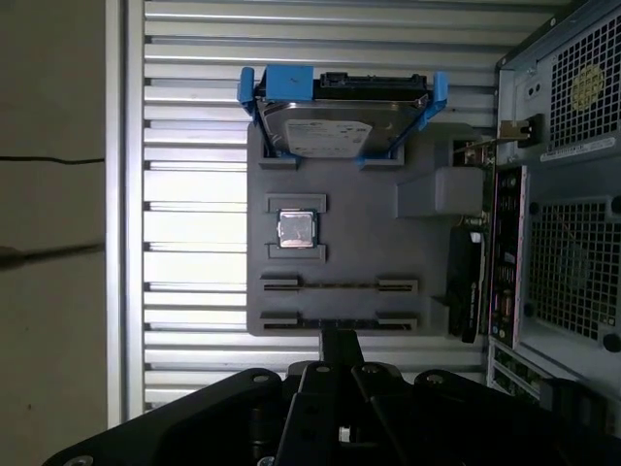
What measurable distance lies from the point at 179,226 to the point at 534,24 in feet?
1.30

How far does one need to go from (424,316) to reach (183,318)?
234 millimetres

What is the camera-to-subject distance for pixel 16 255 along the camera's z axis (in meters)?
0.49

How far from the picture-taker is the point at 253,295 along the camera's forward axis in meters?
0.37

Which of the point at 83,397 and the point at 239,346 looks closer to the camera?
the point at 239,346

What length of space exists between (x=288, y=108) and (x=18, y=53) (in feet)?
4.54

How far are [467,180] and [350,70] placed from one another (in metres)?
0.19

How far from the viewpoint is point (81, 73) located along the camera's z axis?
1.17 metres

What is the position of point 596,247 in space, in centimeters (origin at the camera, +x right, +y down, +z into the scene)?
(17.9, 0.6, 23.9)

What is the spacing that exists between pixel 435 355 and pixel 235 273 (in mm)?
214

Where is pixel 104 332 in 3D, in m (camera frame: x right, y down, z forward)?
(-0.650, 0.298, 1.196)

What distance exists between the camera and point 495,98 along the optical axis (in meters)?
0.37

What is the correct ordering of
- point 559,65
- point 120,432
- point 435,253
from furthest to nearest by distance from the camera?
1. point 435,253
2. point 559,65
3. point 120,432

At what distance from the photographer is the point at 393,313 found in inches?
14.49

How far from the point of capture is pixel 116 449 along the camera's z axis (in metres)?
0.08

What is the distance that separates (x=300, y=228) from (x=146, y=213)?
152mm

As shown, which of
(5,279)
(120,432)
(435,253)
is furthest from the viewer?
(5,279)

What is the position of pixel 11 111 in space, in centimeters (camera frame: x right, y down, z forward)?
(-92.6, -39.0, 117.0)

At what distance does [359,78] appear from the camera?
8.45 inches

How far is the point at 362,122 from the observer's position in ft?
0.81

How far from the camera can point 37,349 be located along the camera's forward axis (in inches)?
46.98

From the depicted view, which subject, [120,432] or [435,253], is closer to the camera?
[120,432]
